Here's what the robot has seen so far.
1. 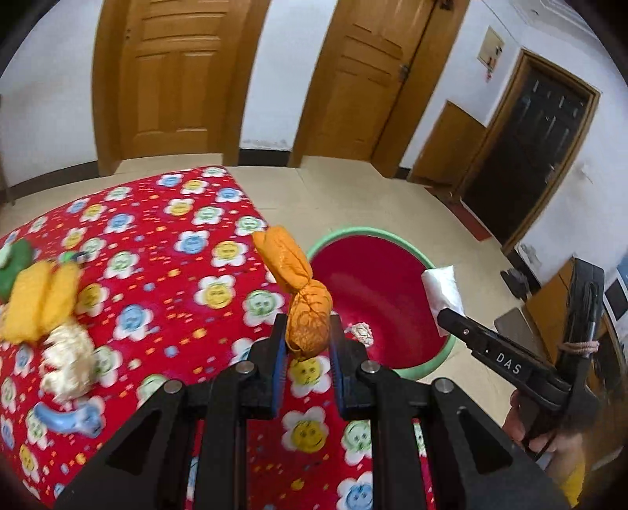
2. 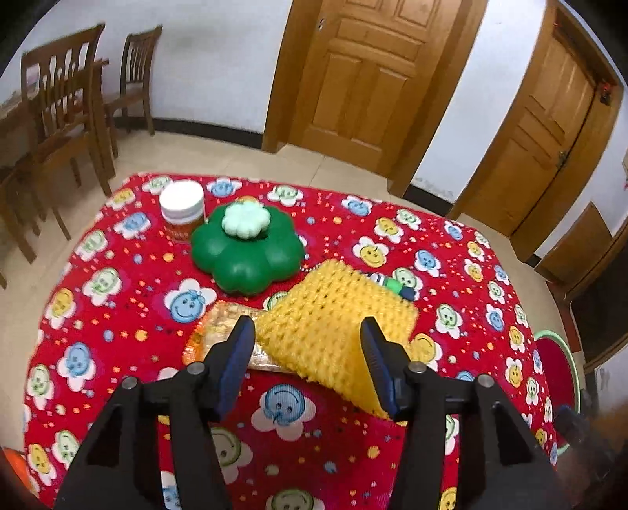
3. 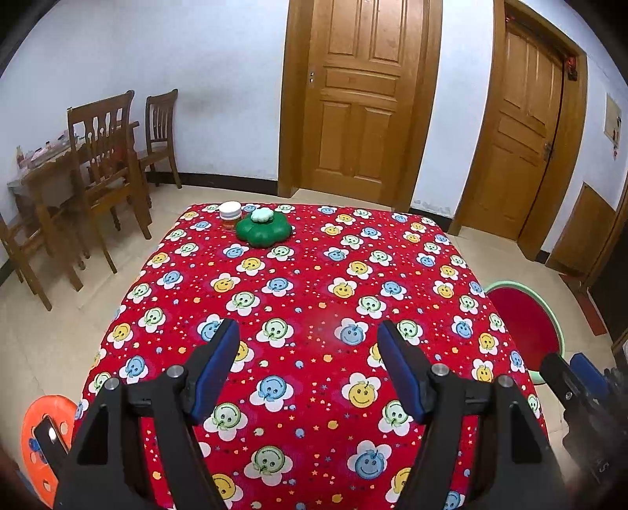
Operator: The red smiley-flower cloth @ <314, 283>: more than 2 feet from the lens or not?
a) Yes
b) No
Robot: b
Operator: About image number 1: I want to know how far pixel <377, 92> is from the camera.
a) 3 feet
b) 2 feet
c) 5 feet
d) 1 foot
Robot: c
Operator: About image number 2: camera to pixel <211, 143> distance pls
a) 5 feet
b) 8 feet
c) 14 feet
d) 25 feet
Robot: a
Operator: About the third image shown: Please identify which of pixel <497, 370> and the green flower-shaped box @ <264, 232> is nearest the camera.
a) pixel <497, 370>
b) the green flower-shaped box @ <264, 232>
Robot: a
